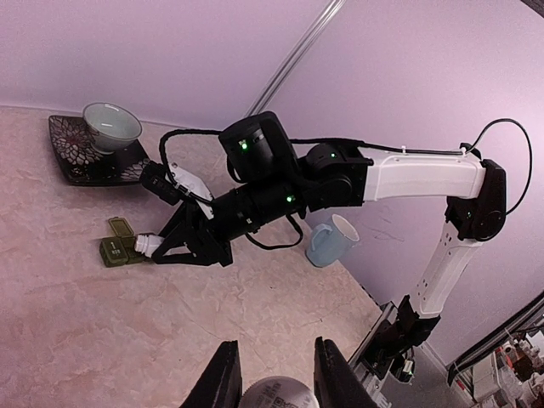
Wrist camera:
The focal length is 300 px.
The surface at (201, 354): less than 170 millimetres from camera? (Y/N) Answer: N
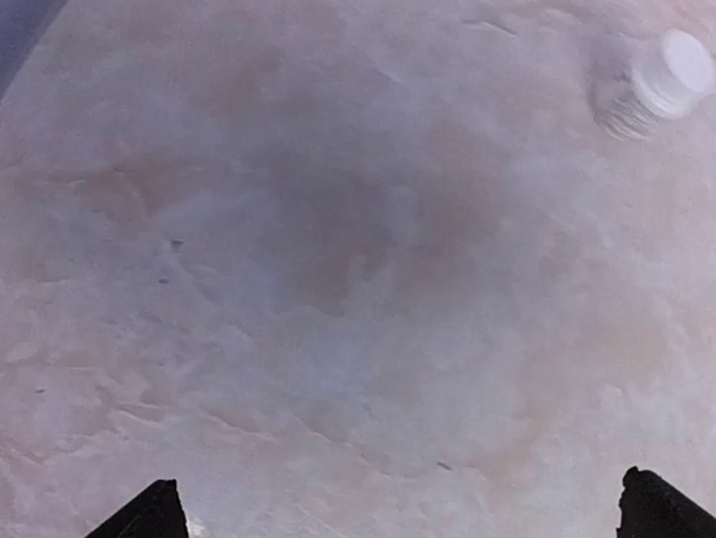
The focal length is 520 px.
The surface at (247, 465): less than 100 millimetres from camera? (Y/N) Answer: N
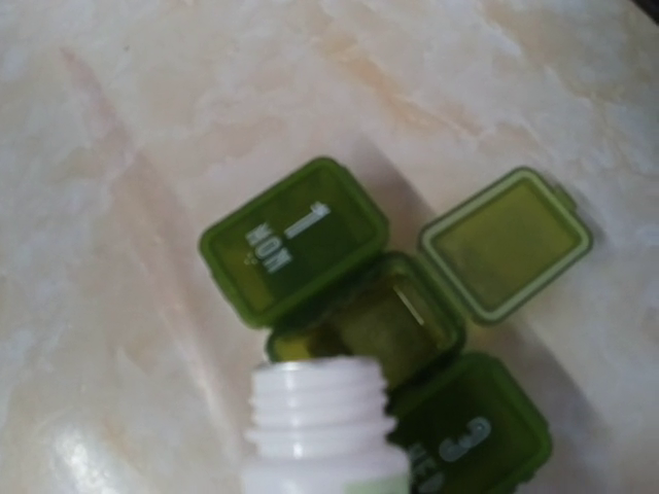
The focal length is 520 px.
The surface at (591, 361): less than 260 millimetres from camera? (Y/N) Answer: Y
